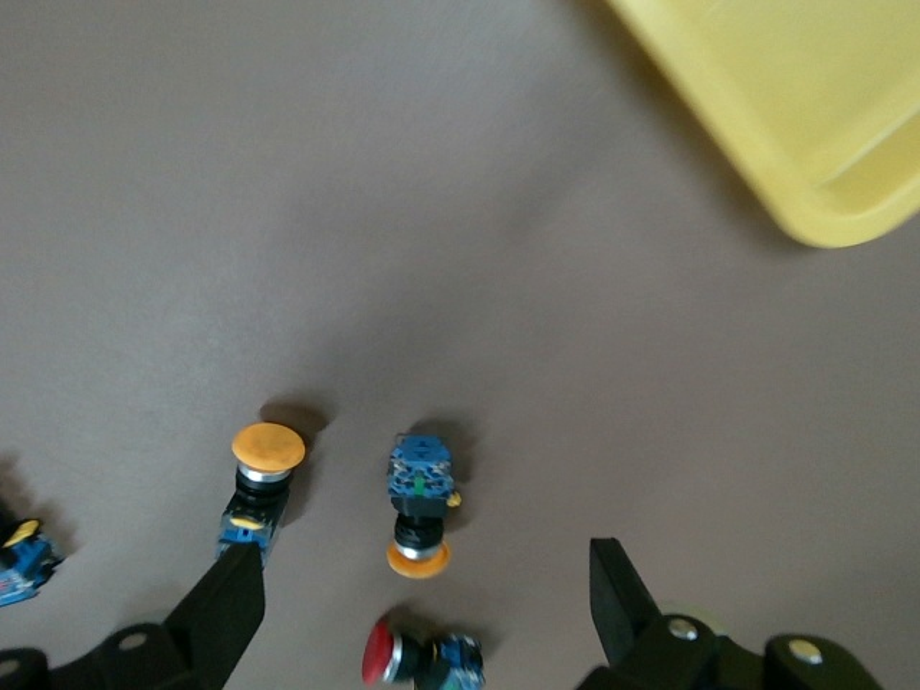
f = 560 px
Gripper needs to face the yellow tray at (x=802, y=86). What's the shift across and up/down, in inches?
6.6 right, then 6.6 up

How far away along the pointing direction is the yellow tray from the gripper fingertips, in inches? Leave out the unit.
4.3

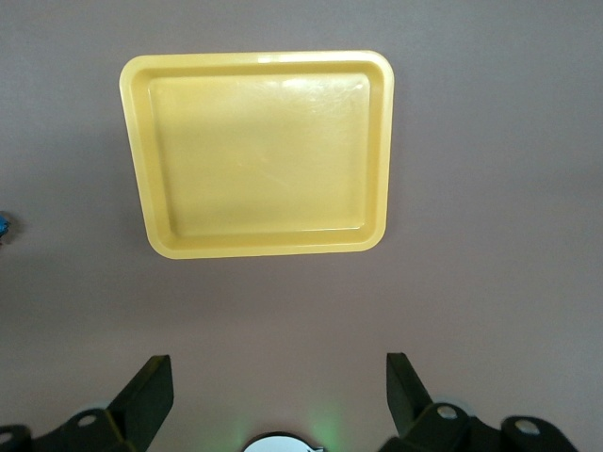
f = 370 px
Gripper needs to face the yellow tray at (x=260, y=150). What's the shift across and up/down, in inches?
1.7 left, then 4.9 up

How far away along the pointing direction is the yellow tray from the gripper fingertips, in inches? Leave out the unit.
13.7

